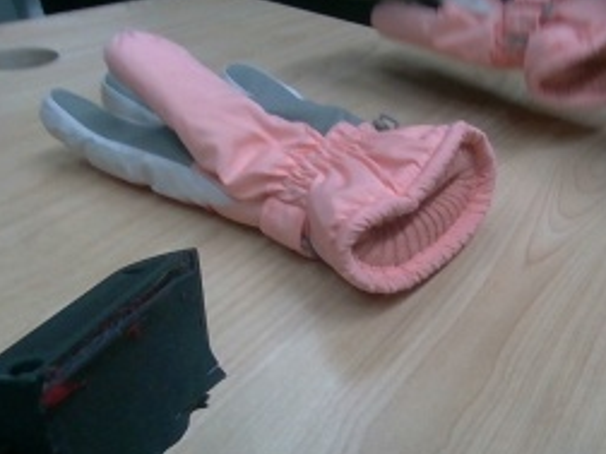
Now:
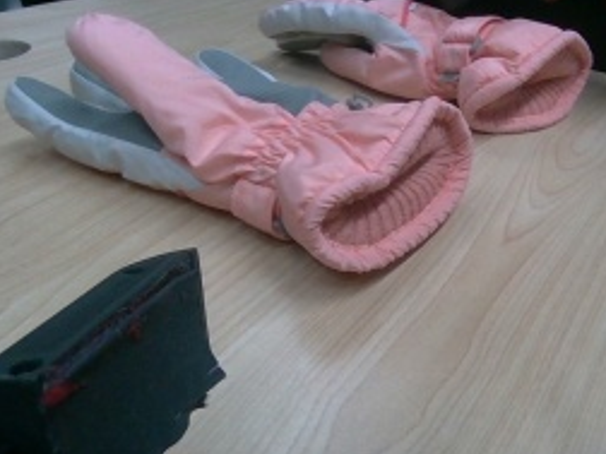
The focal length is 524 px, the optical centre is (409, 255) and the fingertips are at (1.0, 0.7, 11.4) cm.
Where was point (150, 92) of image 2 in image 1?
[185, 110]
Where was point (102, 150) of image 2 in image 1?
[133, 163]
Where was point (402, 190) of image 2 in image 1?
[428, 212]
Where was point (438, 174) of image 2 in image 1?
[462, 195]
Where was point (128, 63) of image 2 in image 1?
[164, 81]
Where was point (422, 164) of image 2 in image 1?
[447, 186]
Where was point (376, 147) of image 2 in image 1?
[405, 171]
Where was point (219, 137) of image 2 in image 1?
[250, 155]
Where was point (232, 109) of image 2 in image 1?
[262, 128]
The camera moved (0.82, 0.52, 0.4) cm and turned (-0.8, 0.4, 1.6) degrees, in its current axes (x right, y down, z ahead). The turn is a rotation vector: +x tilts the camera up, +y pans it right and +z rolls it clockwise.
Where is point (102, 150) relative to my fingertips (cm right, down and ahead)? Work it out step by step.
Same point in image 1: (133, 163)
Lens distortion: small
Corrected for the turn = (133, 163) rotated by (0.8, -0.4, -1.6) degrees = (125, 163)
Shift in x = 125 − 102 = 23 px
Pixels from centre = 125 − 409 = -284 px
Depth = (focal length × move right − pixels from centre × move ahead) ÷ shift = (524 × 0.82 − (-284) × 0.4) ÷ 23 = (429.68 − (-113.6)) ÷ 23 = 543.28 ÷ 23 = 23.6 cm
Right of the camera = (x − centre x) × depth ÷ focal length = (102 − 409) × 23.6 ÷ 524 = -13.8 cm
Down from the camera = (y − centre y) × depth ÷ focal length = (150 − 255) × 23.6 ÷ 524 = -4.7 cm
From the fingertips = (right, down, depth) − fingertips = (-13.8, -4.7, 23.6) − (1.0, 0.7, 11.4) = (-14.8, -5.4, 12.2) cm
Would the fingertips close on that exact spot? no
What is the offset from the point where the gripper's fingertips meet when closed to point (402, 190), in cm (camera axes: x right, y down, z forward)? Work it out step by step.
Same point in image 1: (428, 212)
Lens distortion: small
Corrected for the turn = (428, 212) rotated by (0.8, -0.4, -1.6) degrees = (423, 204)
Shift in x = 423 − 402 = 21 px
Pixels from centre = 423 − 409 = 14 px
Depth = (focal length × move right − pixels from centre × move ahead) ÷ shift = (524 × 0.82 − 14 × 0.4) ÷ 21 = (429.68 − 5.6) ÷ 21 = 424.08 ÷ 21 = 20.2 cm
Right of the camera = (x − centre x) × depth ÷ focal length = (402 − 409) × 20.2 ÷ 524 = -0.3 cm
Down from the camera = (y − centre y) × depth ÷ focal length = (190 − 255) × 20.2 ÷ 524 = -2.5 cm
From the fingertips = (right, down, depth) − fingertips = (-0.3, -2.5, 20.2) − (1.0, 0.7, 11.4) = (-1.3, -3.2, 8.8) cm
Would the fingertips close on that exact spot? no
